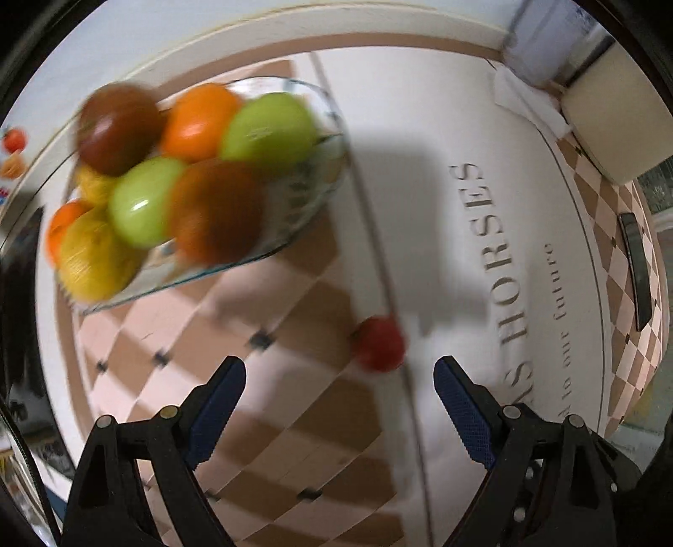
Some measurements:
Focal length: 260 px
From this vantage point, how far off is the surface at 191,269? approx. 13.6 centimetres
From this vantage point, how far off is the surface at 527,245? approx. 16.4 centimetres
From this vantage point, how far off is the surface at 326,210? approx. 16.4 centimetres
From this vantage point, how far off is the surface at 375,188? approx. 16.6 centimetres
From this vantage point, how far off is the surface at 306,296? approx. 15.8 centimetres
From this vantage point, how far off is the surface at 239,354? approx. 15.3 centimetres
